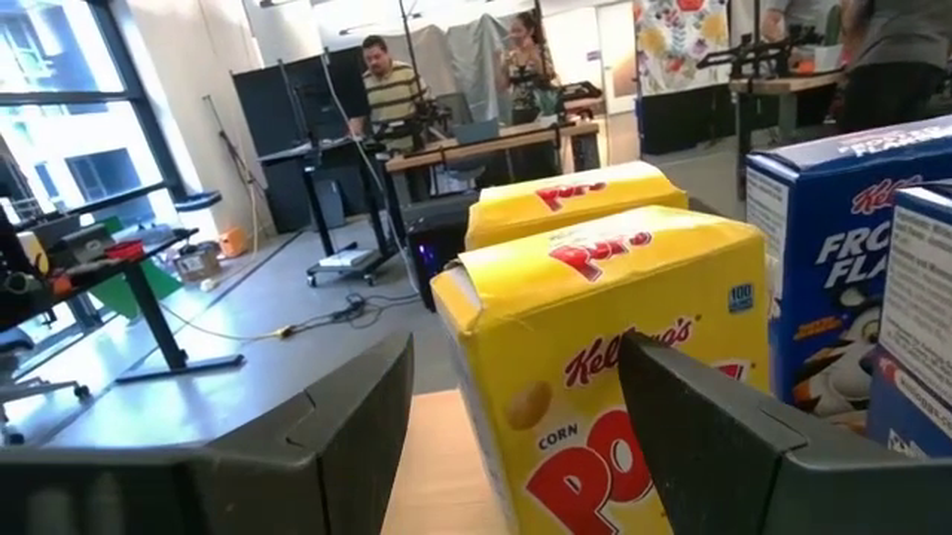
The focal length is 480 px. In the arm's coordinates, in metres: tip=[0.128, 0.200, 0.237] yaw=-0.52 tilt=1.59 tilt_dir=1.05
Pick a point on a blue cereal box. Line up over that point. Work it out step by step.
Blue cereal box: at (824, 183)
Going straight down, the gripper lands at: (523, 355)
Error right in the picture: about 0.103 m
Error up in the picture: about 0.056 m
Picture right, in the arm's axes = (cos(yaw), sin(yaw)) = (cos(-0.52), sin(-0.52)) = (0.868, -0.497)
Picture up, in the arm's axes = (-sin(yaw), cos(yaw)) = (0.497, 0.868)
Move = error right * picture right + error up * picture up = 0.103 * (0.868, -0.497) + 0.056 * (0.497, 0.868) = (0.117, -0.003) m
New position = tip + move = (0.128, 0.200) + (0.117, -0.003) = (0.245, 0.197) m
Length of the move = sqrt(0.117^2 + (-0.003)^2) = 0.117 m
Lined up before the move (within 0.02 m)? 0.117 >= 0.02, so no
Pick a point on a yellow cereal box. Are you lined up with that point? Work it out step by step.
Yellow cereal box: at (524, 208)
Going straight down, the gripper lands at: (523, 355)
Error right in the picture: about 0.008 m
Error up in the picture: about 0.066 m
Picture right, in the arm's axes = (cos(yaw), sin(yaw)) = (cos(-0.52), sin(-0.52)) = (0.868, -0.497)
Picture up, in the arm's axes = (-sin(yaw), cos(yaw)) = (0.497, 0.868)
Move = error right * picture right + error up * picture up = 0.008 * (0.868, -0.497) + 0.066 * (0.497, 0.868) = (0.040, 0.053) m
New position = tip + move = (0.128, 0.200) + (0.040, 0.053) = (0.168, 0.253) m
Length of the move = sqrt(0.040^2 + 0.053^2) = 0.066 m
Lined up (within 0.02 m)? 0.066 >= 0.02, so no
